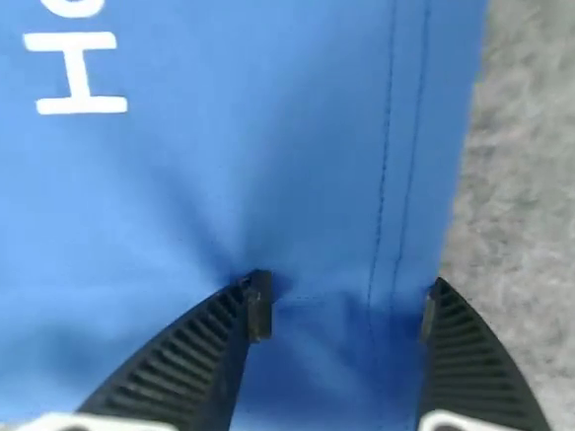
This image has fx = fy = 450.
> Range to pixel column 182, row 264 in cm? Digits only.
12.7
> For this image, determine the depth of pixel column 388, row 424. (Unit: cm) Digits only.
13.2
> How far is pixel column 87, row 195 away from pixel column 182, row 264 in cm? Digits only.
3.1
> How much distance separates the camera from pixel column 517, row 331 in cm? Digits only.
14.1
